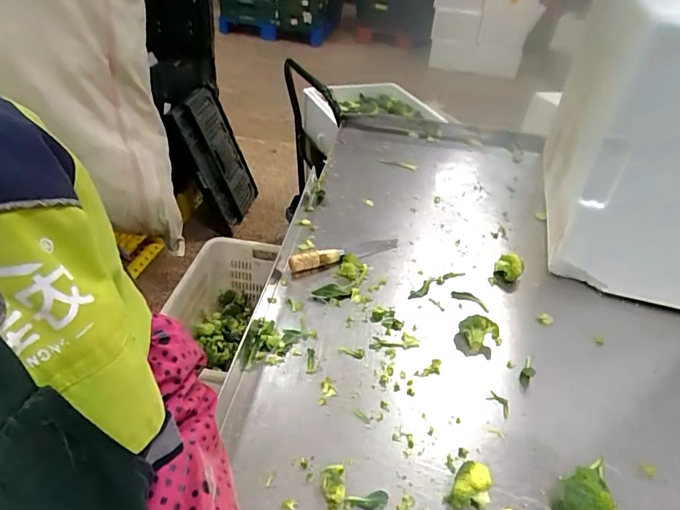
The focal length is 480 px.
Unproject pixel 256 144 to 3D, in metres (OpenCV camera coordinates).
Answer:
(-0.430, -0.568, 2.500)

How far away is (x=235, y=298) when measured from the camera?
171.7cm

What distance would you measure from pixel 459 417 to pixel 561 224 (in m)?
0.392

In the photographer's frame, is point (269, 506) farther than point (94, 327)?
Yes

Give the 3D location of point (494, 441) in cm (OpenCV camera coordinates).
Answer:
(18.1, 21.9, 56.9)

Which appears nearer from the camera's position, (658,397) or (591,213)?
(658,397)

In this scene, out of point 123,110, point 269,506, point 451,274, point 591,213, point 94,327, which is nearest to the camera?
point 94,327

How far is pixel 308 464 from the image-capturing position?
52.5 cm

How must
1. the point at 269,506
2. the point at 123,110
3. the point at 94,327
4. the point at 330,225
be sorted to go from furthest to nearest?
the point at 123,110 → the point at 330,225 → the point at 269,506 → the point at 94,327

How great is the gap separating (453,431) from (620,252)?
1.290ft

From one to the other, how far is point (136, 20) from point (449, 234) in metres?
1.134

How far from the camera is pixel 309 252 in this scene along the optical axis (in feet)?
2.555

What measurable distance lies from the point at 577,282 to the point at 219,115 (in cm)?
162.3

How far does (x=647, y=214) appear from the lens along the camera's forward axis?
0.677 metres

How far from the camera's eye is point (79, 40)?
1268 mm

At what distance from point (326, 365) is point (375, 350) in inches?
2.82

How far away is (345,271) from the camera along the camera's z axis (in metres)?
0.765

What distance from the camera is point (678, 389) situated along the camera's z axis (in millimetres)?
656

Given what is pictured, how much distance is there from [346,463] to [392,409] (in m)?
0.092

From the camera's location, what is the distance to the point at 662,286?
74.4 centimetres

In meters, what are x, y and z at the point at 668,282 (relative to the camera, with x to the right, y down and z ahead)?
(0.500, 0.043, 0.736)

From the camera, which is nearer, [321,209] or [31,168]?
[31,168]

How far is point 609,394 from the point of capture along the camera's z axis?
0.639m
